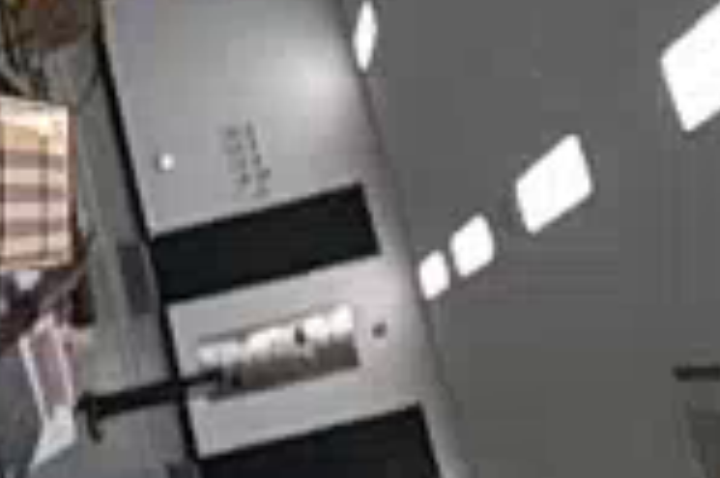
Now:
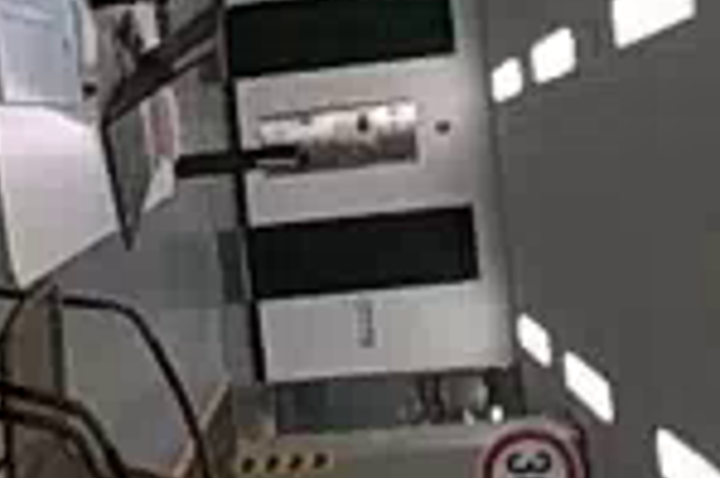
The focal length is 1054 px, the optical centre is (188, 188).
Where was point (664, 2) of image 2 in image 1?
[563, 182]
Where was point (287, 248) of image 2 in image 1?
[240, 474]
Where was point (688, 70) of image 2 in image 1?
[601, 244]
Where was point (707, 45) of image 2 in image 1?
[612, 219]
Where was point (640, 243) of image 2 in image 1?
[590, 424]
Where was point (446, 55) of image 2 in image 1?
[372, 257]
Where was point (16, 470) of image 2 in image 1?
out of view
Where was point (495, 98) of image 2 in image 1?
[425, 295]
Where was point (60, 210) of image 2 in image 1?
out of view
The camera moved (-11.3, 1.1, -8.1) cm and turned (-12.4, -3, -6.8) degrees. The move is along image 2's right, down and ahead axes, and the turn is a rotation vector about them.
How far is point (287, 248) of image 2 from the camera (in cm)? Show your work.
In image 1: (240, 474)
Lens distortion: small
Corrected for the turn = (240, 474) rotated by (12.4, 3, 6.8) degrees = (273, 247)
Disparity in x = 273 − 287 = -14 px
Pixels from centre = 273 − 188 = 85 px
Depth = (focal length × move right − pixels from centre × move ahead) / disparity = (1054 × (-11.3) − 85 × (-8.1)) / (-14) = (-11910.2 − (-688.5)) / (-14) = -11221.7 / (-14) = 801.6 cm
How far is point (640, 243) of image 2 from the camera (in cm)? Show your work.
In image 1: (590, 424)
Lens distortion: small
Corrected for the turn = (590, 424) rotated by (12.4, 3, 6.8) degrees = (624, 243)
Disparity in x = 624 − 640 = -16 px
Pixels from centre = 624 − 188 = 436 px
Depth = (focal length × move right − pixels from centre × move ahead) / disparity = (1054 × (-11.3) − 436 × (-8.1)) / (-16) = (-11910.2 − (-3531.6)) / (-16) = -8378.6 / (-16) = 523.7 cm
